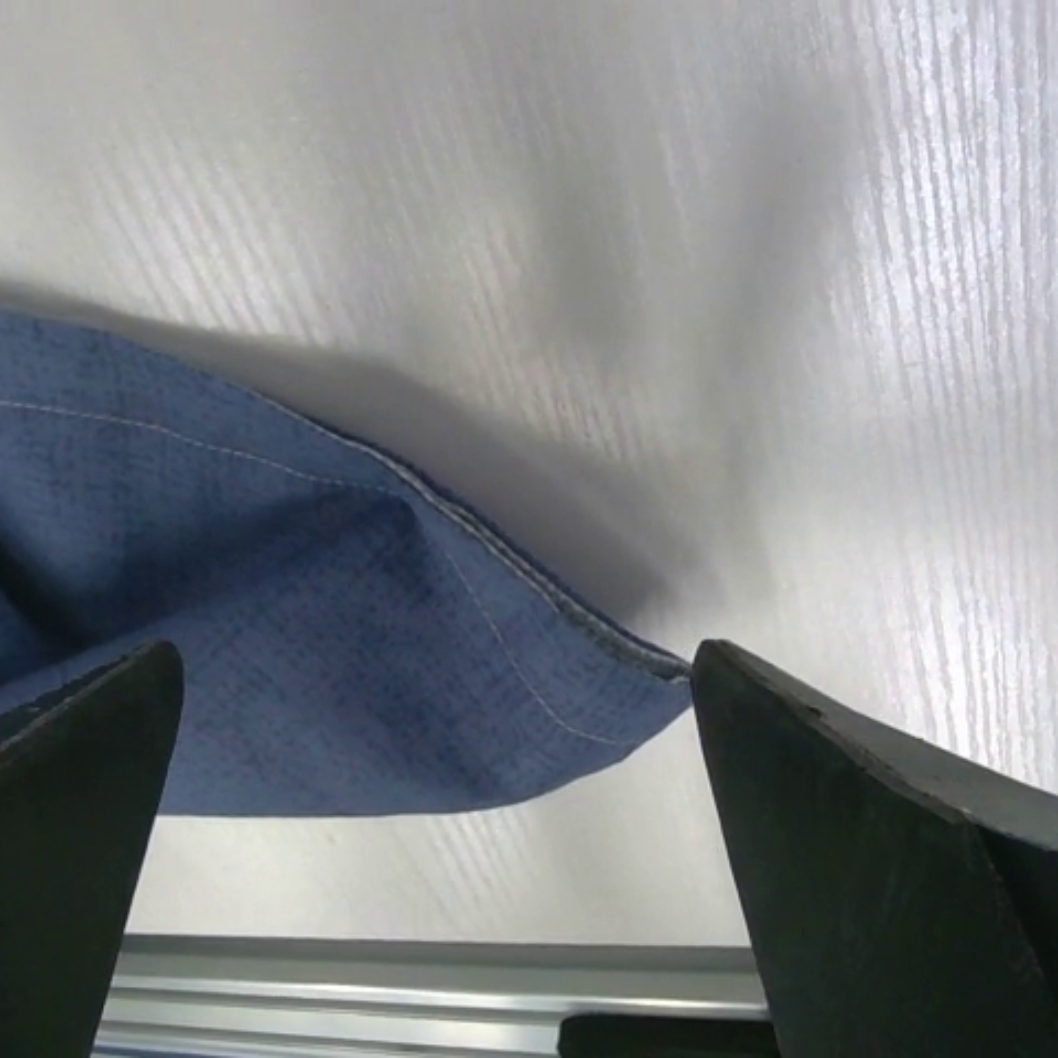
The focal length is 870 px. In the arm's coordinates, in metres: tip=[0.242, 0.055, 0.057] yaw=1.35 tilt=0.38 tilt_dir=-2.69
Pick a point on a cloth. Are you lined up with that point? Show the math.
Cloth: at (3, 497)
Going straight down, the gripper lands at: (481, 534)
Offset right in the picture ≈ -0.114 m
Offset up in the picture ≈ -0.006 m, ignoring height (the point only appears above the landing spot because of the viewpoint)
Picture right, in the arm's axes = (cos(yaw), sin(yaw)) = (cos(1.35), sin(1.35)) = (0.219, 0.976)
Picture up, in the arm's axes = (-sin(yaw), cos(yaw)) = (-0.976, 0.219)
Move = offset right · picture right + offset up · picture up = -0.114 · (0.219, 0.976) + (-0.006) · (-0.976, 0.219) = (-0.019, -0.113) m
Target = tip + move = (0.242, 0.055) + (-0.019, -0.113) = (0.223, -0.058) m
Distance to move = √((-0.019)² + (-0.113)²) = 0.115 m
Lined up (within 0.02 m)? 0.115 ≥ 0.02, so no
